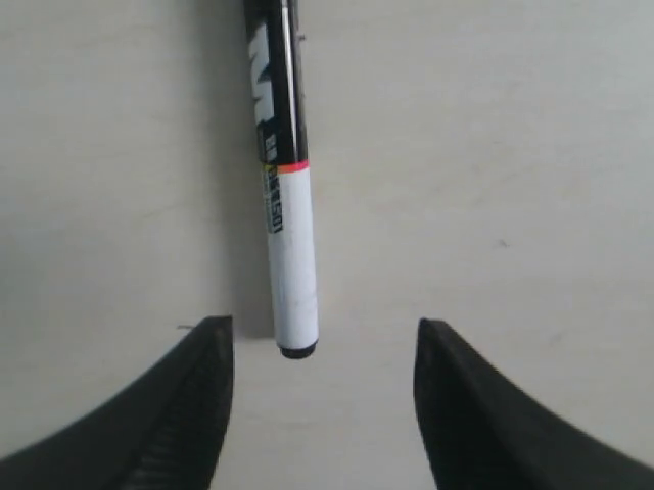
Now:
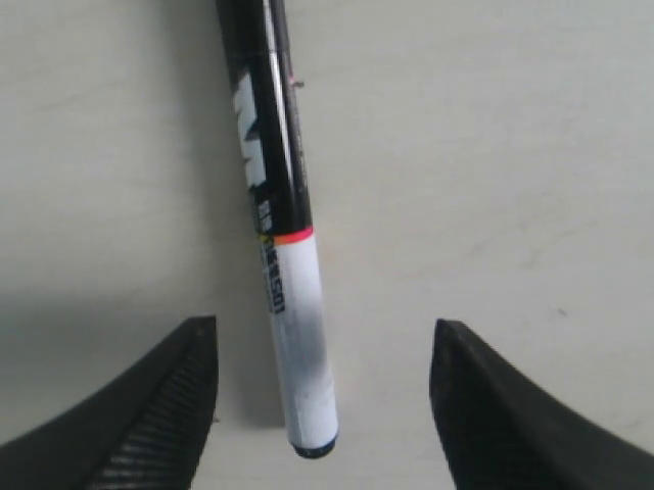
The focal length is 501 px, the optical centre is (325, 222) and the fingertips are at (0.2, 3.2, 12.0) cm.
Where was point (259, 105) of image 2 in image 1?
[271, 52]
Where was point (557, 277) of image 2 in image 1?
[501, 213]
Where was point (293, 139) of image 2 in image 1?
[297, 83]
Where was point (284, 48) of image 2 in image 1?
[293, 4]
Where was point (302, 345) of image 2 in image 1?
[295, 261]
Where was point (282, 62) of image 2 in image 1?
[291, 16]
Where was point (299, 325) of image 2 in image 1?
[294, 244]
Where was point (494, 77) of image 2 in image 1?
[460, 40]
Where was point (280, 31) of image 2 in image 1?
out of view
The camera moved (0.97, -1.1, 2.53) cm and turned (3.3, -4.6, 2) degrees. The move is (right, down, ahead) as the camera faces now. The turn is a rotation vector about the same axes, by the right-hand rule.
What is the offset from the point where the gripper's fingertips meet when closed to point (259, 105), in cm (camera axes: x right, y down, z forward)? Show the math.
In image 1: (271, 52)
Lens distortion: small
Without the rotation = (271, 52) rotated by (-3.3, 4.6, -2) degrees = (307, 86)
Parallax in x = 307 - 259 = 48 px
Pixels from centre = 307 - 325 = -18 px
Depth = (focal length · move right - pixels from centre · move ahead) / parallax = (501 · 0.97 - (-18) · 2.53) / 48 = (485.97 - (-45.54)) / 48 = 531.51 / 48 = 11.1 cm
Right of the camera = (x - centre x) · depth / focal length = (259 - 325) · 11.1 / 501 = -1.5 cm
Down from the camera = (y - centre y) · depth / focal length = (105 - 222) · 11.1 / 501 = -2.6 cm
From the fingertips = (right, down, depth) - fingertips = (-1.5, -2.6, 11.1) - (0.2, 3.2, 12.0) = (-1.7, -5.8, -0.9) cm
Would closing now pinch that exact spot? no
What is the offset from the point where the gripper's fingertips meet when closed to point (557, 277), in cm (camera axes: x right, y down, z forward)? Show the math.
In image 1: (501, 213)
Lens distortion: small
Without the rotation = (501, 213) rotated by (-3.3, 4.6, -2) degrees = (548, 235)
Parallax in y = 235 - 277 = -42 px
Pixels from centre = 235 - 222 = 13 px
Depth = (focal length · move down - pixels from centre · move ahead) / parallax = (501 · (-1.1) - 13 · 2.53) / (-42) = (-551.1 - 32.89) / (-42) = -583.99 / (-42) = 13.9 cm
Right of the camera = (x - centre x) · depth / focal length = (557 - 325) · 13.9 / 501 = 6.4 cm
Down from the camera = (y - centre y) · depth / focal length = (277 - 222) · 13.9 / 501 = 1.5 cm
From the fingertips = (right, down, depth) - fingertips = (6.4, 1.5, 13.9) - (0.2, 3.2, 12.0) = (6.2, -1.7, 1.9) cm
Would closing now pinch that exact spot? no
